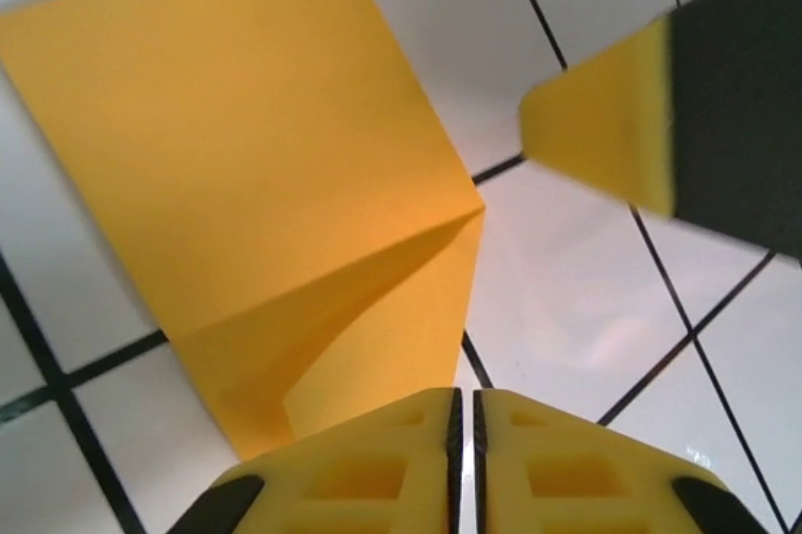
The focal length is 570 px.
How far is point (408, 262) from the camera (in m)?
0.184
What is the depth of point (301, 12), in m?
0.185
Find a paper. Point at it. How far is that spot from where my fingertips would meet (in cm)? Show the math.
Where the fingertips would meet: at (469, 414), depth ~ 9.4 cm
Paper: at (277, 175), depth ~ 16.8 cm
Ahead = object depth - fingertip depth = 16.8 - 9.4 = 7.4 cm
Right of the fingertips ~ -5.5 cm
Down from the fingertips ~ -4.3 cm
Straight-line distance = sqrt(ahead**2 + right**2 + down**2) = sqrt(7.4**2 + (-5.5)**2 + (-4.3)**2) = 10.2 cm
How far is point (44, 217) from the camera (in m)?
0.137
